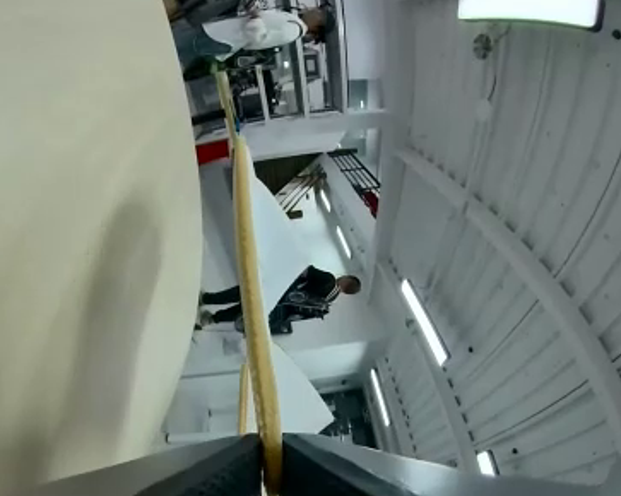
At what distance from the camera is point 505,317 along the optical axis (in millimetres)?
2208

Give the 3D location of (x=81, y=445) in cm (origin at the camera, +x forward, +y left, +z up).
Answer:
(11.9, 18.4, -15.2)

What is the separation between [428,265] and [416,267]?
0.35 m

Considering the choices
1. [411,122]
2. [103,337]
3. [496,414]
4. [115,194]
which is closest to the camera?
[103,337]

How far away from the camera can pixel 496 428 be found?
80.92 inches

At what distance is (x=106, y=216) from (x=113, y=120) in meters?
0.14

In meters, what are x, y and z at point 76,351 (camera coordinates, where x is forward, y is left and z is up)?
(0.156, 0.200, -0.079)

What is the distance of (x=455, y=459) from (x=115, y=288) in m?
4.26

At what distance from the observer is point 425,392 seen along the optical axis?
3627mm

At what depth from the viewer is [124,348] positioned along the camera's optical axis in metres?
0.22

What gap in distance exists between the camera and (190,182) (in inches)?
23.47

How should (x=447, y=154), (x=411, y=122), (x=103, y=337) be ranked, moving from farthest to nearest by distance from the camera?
(x=411, y=122) > (x=447, y=154) > (x=103, y=337)

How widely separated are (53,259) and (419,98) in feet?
13.22

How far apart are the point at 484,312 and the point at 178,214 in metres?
3.01

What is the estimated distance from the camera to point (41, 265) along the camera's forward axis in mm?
143

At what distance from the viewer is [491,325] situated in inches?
93.76

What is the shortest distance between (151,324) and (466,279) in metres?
3.25

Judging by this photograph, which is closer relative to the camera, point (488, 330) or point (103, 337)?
point (103, 337)

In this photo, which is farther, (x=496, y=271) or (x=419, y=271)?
(x=419, y=271)

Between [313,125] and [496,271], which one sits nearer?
[496,271]

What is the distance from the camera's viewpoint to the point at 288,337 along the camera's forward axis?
4.87 metres

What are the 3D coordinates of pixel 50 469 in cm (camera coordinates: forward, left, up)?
(8.2, 18.1, -14.6)

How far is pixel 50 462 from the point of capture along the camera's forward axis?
85mm
